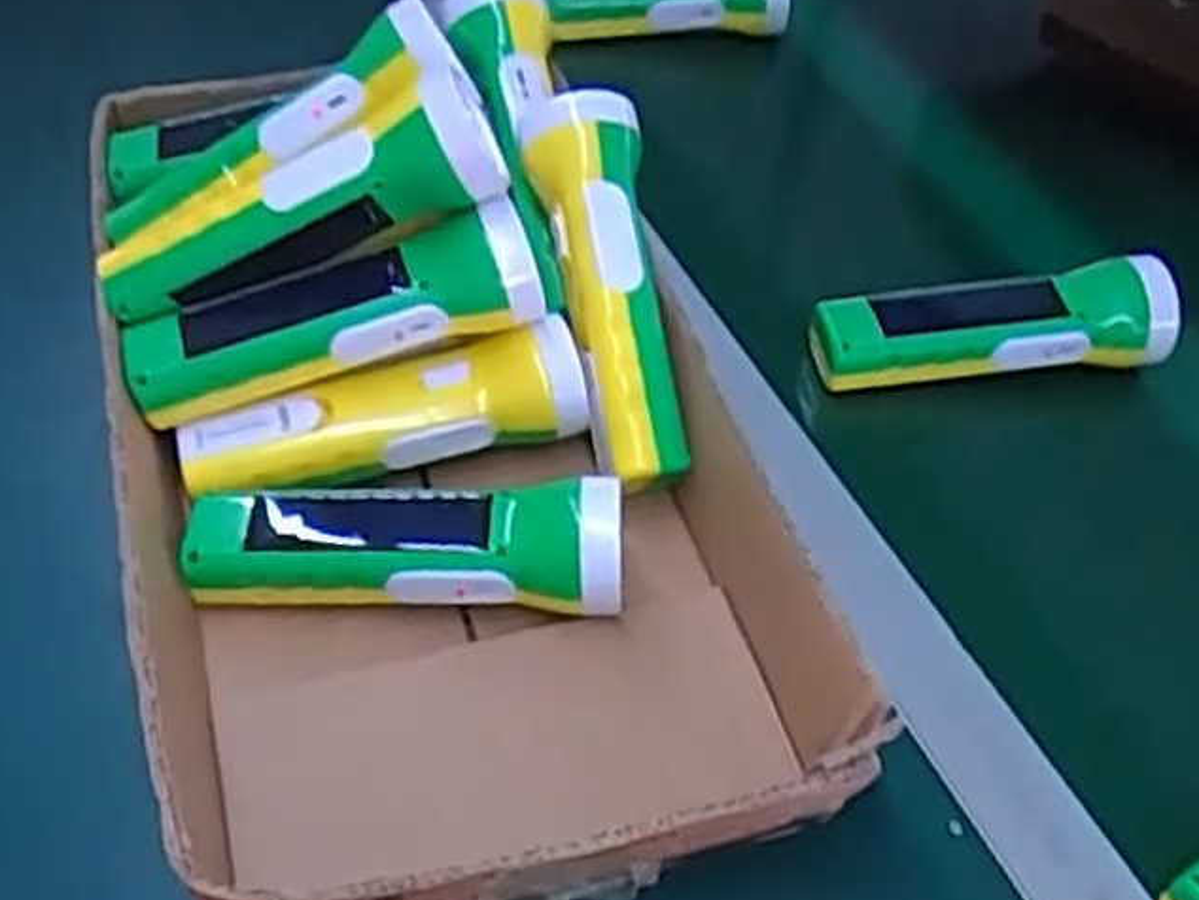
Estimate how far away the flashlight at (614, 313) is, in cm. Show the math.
Endpoints: (572, 90), (635, 490)
Actual size ≈ 17.1 cm
Size in pixels = √((635 - 572)² + (490 - 90)²) = 405 px
Focal length ≈ 1270 px
Distance from the camera = focal length × actual size / size in pixels = 1270 × 17.1 / 405 = 53.6 cm
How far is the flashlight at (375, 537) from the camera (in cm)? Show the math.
Endpoints: (179, 545), (621, 545)
Actual size ≈ 17.1 cm
Size in pixels = 621 - 179 = 442 px
Distance from the camera = focal length × actual size / size in pixels = 1270 × 17.1 / 442 = 49.1 cm
